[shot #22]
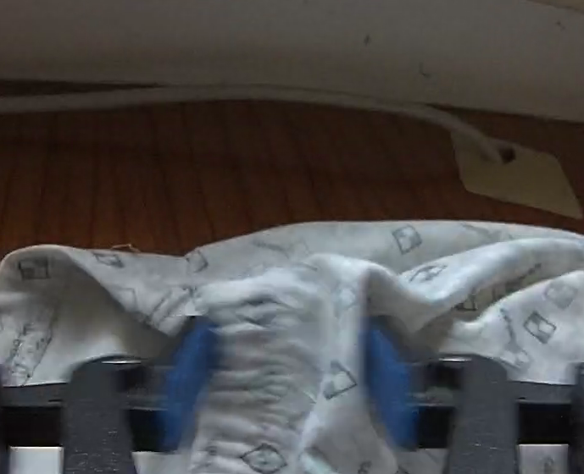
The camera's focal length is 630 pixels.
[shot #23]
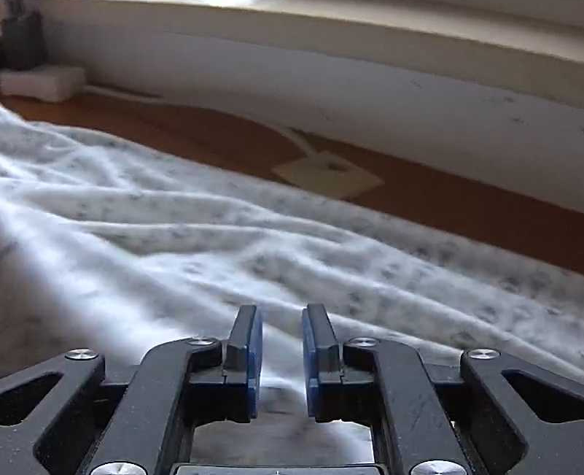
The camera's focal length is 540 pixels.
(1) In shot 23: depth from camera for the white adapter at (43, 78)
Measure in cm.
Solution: around 53.5 cm
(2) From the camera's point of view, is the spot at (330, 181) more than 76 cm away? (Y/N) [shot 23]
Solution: N
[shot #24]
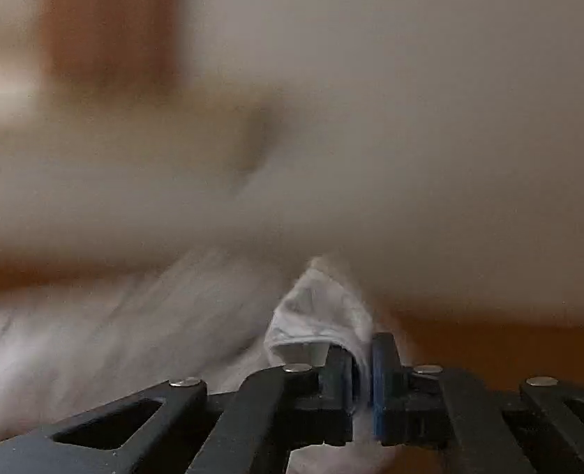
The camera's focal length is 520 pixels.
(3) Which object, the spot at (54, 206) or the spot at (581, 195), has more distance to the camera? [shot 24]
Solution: the spot at (54, 206)
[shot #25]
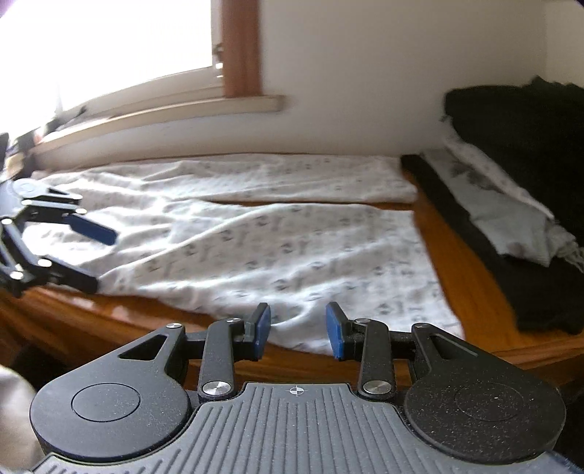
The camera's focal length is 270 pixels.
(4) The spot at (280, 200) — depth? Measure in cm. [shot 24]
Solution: around 22.6 cm
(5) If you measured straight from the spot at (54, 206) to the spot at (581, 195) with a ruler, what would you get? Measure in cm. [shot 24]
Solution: around 25.5 cm
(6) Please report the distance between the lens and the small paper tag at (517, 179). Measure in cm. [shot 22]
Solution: around 29.4 cm
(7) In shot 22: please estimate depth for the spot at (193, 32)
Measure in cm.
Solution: around 25.8 cm
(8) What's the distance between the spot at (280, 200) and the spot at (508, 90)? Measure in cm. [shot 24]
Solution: around 10.7 cm
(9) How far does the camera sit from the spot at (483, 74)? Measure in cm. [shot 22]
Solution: around 32.0 cm
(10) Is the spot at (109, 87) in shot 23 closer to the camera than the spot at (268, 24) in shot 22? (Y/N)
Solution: N
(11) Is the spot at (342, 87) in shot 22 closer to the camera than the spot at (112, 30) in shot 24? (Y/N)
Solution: N
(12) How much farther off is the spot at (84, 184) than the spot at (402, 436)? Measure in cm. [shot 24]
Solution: around 14.8 cm
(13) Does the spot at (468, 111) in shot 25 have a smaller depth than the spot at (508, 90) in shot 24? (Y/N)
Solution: N
